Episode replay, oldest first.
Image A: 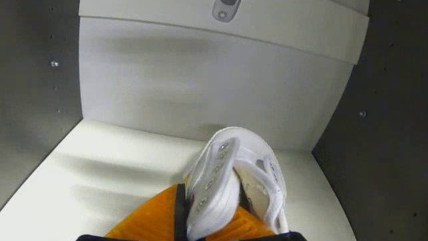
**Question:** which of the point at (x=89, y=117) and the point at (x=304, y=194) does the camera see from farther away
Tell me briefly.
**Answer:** The point at (x=89, y=117) is further away.

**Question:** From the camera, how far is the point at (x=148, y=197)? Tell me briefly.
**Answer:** Somewhere near 18.9 cm.

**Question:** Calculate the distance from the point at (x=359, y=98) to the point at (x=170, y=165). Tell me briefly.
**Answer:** That's roughly 23.9 cm.

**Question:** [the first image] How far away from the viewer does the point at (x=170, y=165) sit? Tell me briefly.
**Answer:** Looks like 23.6 cm.

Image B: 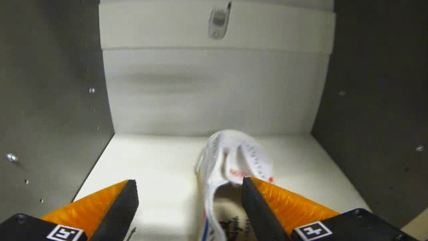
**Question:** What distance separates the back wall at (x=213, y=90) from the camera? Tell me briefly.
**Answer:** Roughly 31.1 cm.

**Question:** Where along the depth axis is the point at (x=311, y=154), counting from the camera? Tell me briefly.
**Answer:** Its depth is about 31.2 cm.

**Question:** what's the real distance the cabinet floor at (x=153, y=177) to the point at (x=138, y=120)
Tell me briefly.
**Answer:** Roughly 11.8 cm.

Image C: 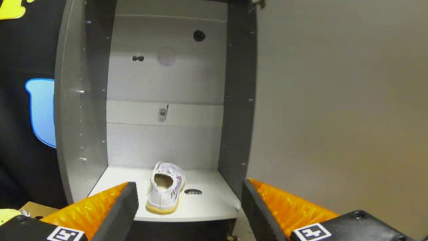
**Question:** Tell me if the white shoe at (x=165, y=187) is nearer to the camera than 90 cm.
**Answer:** Yes

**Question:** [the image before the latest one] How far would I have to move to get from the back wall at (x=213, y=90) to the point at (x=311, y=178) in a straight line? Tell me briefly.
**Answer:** I get 19.9 cm.

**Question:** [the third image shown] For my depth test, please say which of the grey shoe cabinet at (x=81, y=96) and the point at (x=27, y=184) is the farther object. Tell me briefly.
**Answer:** The point at (x=27, y=184), I'd say.

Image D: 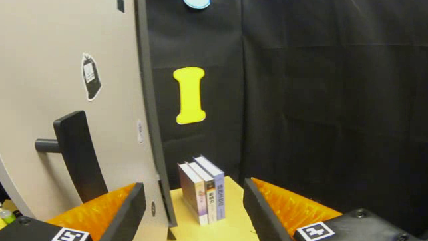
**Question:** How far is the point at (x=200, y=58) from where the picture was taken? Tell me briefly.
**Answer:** 100.2 cm, roughly.

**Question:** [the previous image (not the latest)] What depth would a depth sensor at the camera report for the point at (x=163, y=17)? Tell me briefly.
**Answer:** 55.1 cm.

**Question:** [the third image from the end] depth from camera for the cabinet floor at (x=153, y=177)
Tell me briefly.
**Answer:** Maybe 25.7 cm.

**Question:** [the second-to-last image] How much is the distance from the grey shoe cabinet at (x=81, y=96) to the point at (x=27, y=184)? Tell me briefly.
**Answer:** 64.3 cm or so.

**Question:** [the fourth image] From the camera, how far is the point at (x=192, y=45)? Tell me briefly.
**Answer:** Roughly 96.1 cm from the viewpoint.

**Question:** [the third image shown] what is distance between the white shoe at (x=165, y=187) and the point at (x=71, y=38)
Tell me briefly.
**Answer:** 39.1 cm or so.

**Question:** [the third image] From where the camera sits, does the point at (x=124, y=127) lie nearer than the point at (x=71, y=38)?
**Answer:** No

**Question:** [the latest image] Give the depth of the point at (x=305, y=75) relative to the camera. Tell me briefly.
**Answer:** Around 89.5 cm.

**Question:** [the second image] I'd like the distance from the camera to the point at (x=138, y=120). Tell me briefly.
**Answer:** Its depth is about 32.9 cm.

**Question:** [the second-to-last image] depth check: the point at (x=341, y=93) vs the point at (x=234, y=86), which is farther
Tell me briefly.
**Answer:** The point at (x=234, y=86).

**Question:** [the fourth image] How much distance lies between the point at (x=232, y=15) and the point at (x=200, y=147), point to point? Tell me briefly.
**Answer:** That's roughly 81.8 cm.

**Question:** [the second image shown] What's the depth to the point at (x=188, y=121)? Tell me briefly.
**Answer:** Its depth is about 33.9 cm.

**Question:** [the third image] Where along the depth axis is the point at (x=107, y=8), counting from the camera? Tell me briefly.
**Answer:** It's roughly 43.7 cm from the lens.

